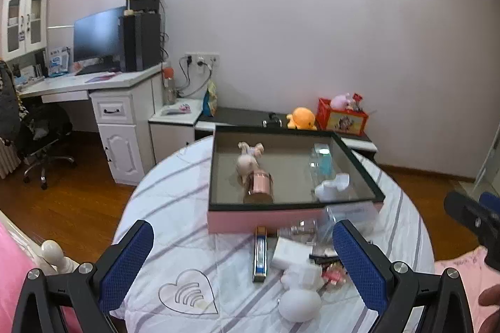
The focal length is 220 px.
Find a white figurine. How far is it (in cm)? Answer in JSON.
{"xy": [299, 304], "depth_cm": 18.1}
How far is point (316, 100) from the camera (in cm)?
147.2
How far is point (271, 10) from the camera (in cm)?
116.4
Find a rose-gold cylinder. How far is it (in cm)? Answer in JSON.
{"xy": [258, 183], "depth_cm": 32.2}
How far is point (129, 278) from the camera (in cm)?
7.3
